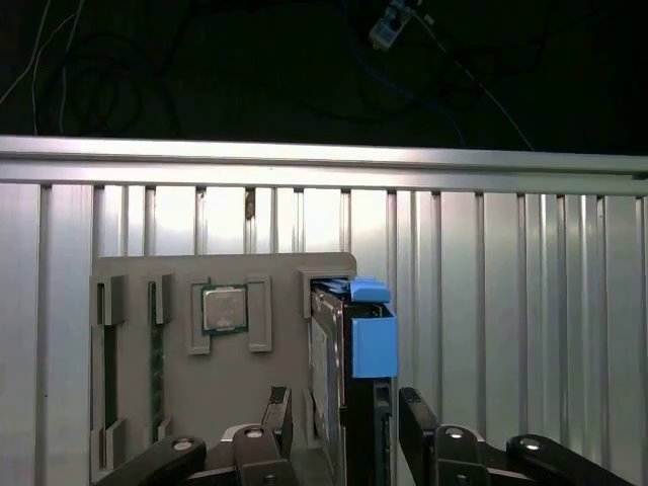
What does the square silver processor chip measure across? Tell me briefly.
Something like 3.2 cm.

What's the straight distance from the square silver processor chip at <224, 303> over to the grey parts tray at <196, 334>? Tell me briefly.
approx 3.2 cm

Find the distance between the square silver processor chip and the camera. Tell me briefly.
I'd say 30.9 cm.

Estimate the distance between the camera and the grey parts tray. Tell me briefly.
That's 30.7 cm.

